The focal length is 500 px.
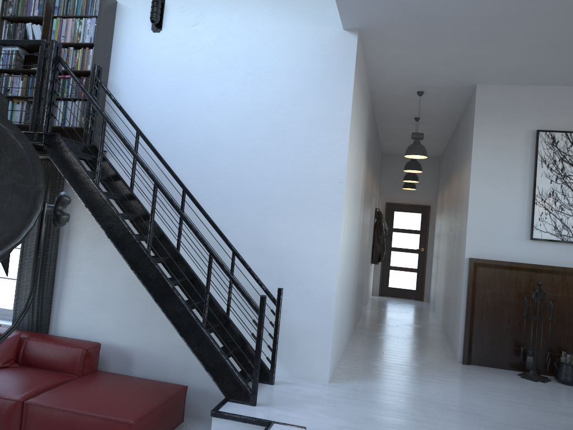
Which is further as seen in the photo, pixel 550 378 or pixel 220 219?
pixel 550 378

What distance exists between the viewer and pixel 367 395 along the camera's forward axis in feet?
14.0

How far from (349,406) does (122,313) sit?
2.46m

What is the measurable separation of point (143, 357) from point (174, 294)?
1.33m

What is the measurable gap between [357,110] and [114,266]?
3.00 m

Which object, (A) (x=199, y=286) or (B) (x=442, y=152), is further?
(B) (x=442, y=152)

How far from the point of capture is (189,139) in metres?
5.01

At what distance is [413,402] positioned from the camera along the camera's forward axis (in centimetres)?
420

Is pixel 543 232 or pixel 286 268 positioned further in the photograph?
pixel 543 232

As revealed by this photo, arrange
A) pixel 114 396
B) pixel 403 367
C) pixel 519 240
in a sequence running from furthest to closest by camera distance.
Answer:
pixel 519 240
pixel 403 367
pixel 114 396

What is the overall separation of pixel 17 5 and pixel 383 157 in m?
8.42

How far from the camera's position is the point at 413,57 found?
531cm

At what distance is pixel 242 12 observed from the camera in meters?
5.00

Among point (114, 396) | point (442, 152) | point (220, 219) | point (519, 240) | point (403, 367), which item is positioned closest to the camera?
point (114, 396)

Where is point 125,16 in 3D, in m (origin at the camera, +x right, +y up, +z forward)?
(-1.73, 1.91, 5.30)

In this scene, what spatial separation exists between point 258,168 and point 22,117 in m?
2.59

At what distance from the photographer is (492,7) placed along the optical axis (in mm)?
4046

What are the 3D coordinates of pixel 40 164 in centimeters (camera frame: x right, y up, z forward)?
(-44, 5, 89)

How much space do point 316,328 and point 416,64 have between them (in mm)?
3081

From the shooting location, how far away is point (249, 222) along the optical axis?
15.7 ft

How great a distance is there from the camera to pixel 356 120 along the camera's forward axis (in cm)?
515

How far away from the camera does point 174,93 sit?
5.09m

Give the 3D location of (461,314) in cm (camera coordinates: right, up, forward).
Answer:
(205, -140, 581)
